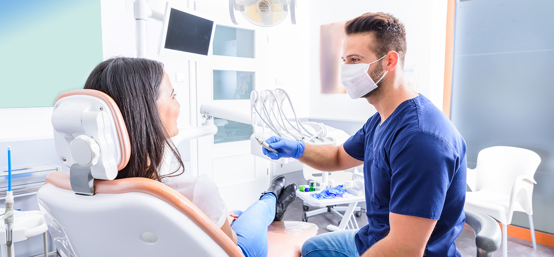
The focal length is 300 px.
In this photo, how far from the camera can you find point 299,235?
1.78m

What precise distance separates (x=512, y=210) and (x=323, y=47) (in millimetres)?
2530

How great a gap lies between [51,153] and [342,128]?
281 centimetres

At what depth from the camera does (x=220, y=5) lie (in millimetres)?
3057

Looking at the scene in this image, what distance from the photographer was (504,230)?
7.26 feet

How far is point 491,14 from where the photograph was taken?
2.67m

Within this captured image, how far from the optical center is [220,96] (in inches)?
124

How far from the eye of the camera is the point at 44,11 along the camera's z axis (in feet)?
6.70

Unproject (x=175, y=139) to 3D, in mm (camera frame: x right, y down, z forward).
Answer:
(-480, 53, 1431)

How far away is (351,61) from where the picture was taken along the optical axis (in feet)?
4.25

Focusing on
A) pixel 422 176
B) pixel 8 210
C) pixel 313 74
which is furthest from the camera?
pixel 313 74

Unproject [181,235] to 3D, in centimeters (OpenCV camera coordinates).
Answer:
(-20, 22, 63)

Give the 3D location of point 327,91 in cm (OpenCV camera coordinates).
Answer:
(63, -47, 381)

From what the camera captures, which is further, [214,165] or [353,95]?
[214,165]

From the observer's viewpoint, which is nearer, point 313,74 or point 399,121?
point 399,121

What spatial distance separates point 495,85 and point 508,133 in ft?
1.45

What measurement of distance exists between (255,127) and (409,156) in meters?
0.78

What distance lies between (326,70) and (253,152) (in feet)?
8.53

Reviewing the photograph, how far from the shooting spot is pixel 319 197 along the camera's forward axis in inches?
89.9

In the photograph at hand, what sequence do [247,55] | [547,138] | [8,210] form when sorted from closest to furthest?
[8,210] < [547,138] < [247,55]

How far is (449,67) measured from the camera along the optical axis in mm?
2949

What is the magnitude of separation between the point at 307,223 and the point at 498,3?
2.50 metres

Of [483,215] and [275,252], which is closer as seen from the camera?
[483,215]
